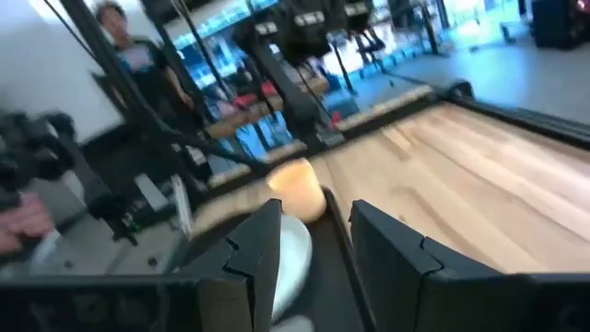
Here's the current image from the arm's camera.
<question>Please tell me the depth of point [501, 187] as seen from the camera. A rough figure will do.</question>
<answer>Point [501, 187] sits about 44 centimeters away.</answer>
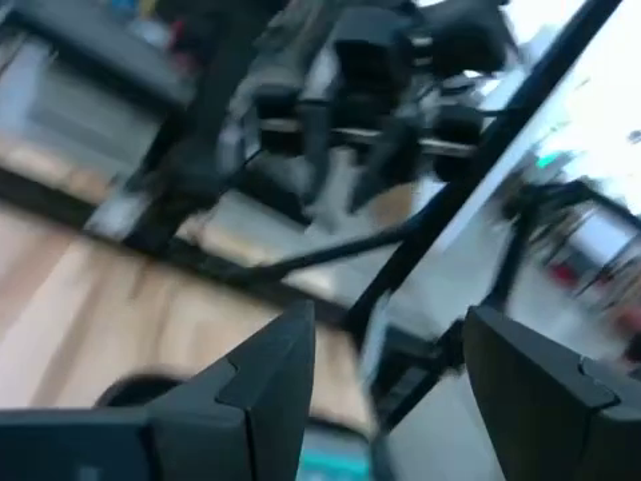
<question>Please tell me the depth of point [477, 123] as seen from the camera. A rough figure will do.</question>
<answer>Point [477, 123] sits about 31 centimeters away.</answer>
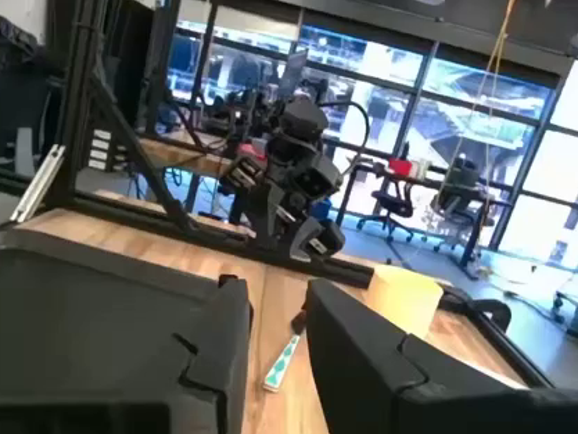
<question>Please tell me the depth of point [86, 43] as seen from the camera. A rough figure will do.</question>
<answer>Point [86, 43] sits about 70 centimeters away.</answer>
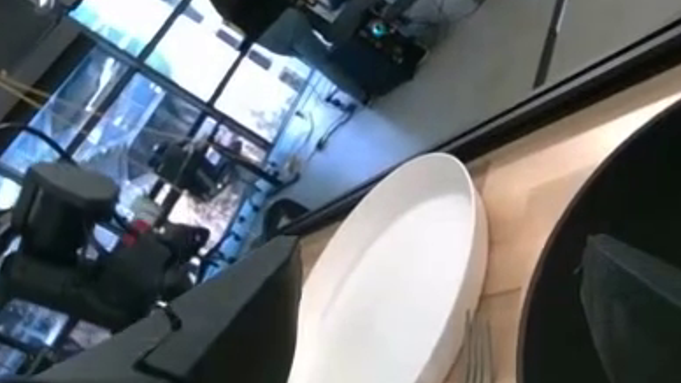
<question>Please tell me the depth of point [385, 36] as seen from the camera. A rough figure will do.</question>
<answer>Point [385, 36] sits about 340 centimeters away.</answer>
